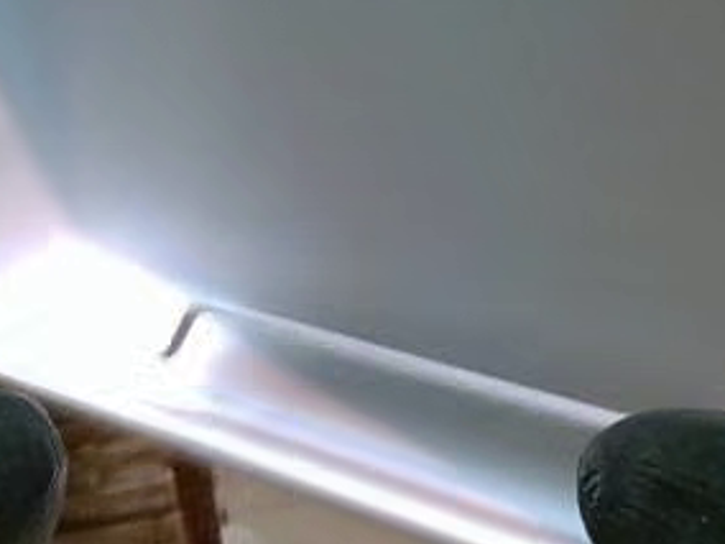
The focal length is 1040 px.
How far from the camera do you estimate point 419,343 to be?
34.5cm

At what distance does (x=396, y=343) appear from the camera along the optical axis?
352 mm

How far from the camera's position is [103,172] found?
0.405 metres

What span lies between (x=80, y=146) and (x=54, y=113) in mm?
16

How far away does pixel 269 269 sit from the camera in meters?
0.375

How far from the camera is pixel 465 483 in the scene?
0.306 metres

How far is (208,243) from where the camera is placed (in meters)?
0.390

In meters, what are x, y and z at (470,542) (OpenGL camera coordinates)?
(0.031, -0.078, -0.297)

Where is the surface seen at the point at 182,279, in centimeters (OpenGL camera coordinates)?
(-7.0, -0.4, -40.6)

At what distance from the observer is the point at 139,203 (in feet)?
1.322

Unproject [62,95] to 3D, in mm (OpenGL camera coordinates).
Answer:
(-113, 66, -395)

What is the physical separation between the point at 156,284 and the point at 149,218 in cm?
2.7

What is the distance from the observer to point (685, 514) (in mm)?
88

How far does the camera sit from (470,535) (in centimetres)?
29.7
